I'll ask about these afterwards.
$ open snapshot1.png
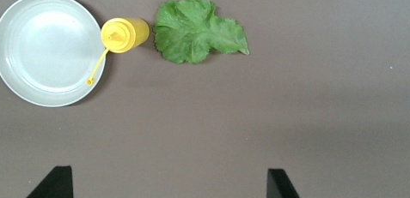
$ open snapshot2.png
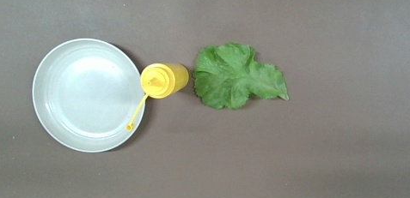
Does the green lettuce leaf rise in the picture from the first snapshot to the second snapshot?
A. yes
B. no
B.
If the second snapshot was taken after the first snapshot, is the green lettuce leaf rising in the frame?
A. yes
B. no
B.
